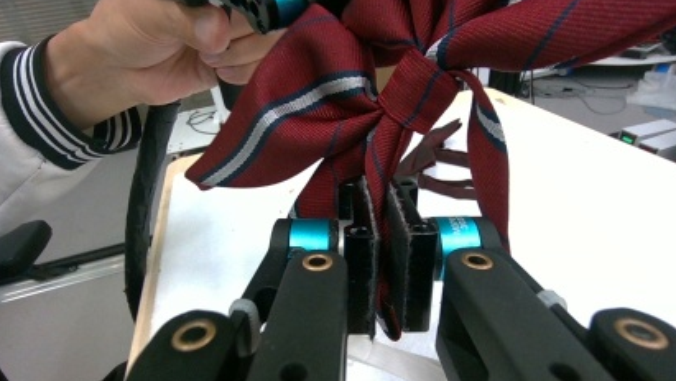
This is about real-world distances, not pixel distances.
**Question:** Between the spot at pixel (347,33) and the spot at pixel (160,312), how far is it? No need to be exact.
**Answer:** Around 29 cm, point to point.

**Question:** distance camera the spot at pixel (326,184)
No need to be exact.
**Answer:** 11 cm.

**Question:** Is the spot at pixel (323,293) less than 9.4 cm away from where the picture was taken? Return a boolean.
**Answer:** true

